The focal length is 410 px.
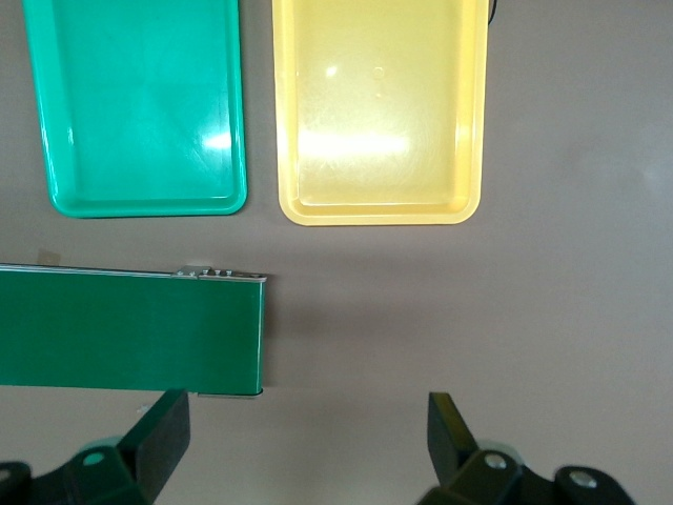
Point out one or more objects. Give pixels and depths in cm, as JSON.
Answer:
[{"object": "long dark-green conveyor belt", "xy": [116, 326], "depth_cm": 50.2}, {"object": "yellow tray", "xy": [379, 217], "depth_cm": 53.5}]

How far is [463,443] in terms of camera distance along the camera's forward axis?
0.375 ft

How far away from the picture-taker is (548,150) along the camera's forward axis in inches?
21.72

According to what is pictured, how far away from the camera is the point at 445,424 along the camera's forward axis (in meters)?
0.12

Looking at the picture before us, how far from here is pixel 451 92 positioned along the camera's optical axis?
535mm

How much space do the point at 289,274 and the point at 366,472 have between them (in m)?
0.33

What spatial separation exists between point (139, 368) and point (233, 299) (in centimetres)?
15.2

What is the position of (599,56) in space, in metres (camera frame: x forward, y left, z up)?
(0.534, -0.345, 0.262)

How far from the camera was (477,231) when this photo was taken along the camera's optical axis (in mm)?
567

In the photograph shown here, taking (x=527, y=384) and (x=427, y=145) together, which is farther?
(x=527, y=384)

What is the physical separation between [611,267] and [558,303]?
0.09 meters

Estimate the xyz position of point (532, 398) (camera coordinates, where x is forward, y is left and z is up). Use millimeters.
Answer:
(611, -293, -218)

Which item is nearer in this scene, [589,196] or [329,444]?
[589,196]

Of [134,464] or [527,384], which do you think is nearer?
[134,464]

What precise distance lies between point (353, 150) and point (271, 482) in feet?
1.67

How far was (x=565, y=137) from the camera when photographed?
55.0 centimetres

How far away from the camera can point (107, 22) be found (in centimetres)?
50.7

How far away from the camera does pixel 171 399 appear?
0.14 m
